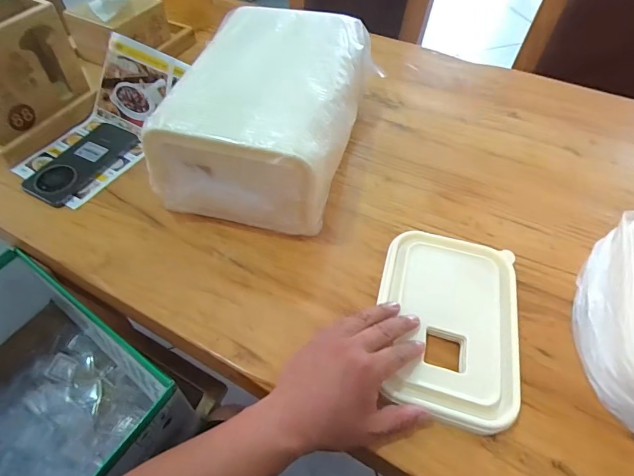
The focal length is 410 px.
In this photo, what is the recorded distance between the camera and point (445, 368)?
1.322 ft

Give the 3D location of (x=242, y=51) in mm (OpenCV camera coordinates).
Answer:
(-95, -237, 500)

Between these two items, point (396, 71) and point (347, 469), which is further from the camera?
point (347, 469)

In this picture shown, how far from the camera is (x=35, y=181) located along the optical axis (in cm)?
50.0

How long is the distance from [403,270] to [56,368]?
55.0 cm

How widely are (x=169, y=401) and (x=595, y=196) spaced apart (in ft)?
1.964

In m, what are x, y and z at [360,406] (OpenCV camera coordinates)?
(0.035, 0.138, 0.345)

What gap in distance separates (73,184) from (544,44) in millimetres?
1134

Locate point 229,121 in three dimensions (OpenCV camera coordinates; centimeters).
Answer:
(-9.2, -12.3, 41.6)

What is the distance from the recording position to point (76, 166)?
20.69 inches

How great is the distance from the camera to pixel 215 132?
405 millimetres

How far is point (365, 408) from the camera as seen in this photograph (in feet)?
1.139

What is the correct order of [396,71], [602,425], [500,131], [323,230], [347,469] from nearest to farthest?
[602,425], [323,230], [500,131], [396,71], [347,469]

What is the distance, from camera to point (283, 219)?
1.544 feet

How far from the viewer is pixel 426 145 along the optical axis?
0.619m

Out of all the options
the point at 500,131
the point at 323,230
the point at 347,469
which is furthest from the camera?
the point at 347,469

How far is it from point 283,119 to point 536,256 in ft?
1.116

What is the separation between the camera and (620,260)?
443 millimetres

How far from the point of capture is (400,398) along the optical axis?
37.9 cm

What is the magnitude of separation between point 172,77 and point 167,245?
0.826 ft

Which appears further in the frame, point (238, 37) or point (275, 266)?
point (238, 37)

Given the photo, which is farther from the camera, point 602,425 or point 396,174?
point 396,174

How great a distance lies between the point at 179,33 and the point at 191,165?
471 mm
